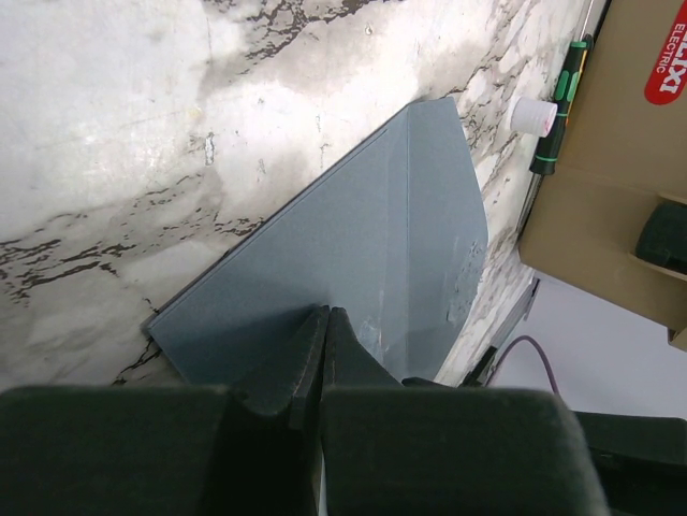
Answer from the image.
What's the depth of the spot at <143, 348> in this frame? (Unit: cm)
Roughly 9 cm.
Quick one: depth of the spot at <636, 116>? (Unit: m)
0.35 m or so.
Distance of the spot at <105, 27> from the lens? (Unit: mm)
Roughly 64 mm.
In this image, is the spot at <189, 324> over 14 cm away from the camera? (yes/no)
No
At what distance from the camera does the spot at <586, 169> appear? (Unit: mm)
Somewhere near 378 mm.
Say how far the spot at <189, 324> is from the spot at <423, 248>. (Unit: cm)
Best guess: 13 cm.
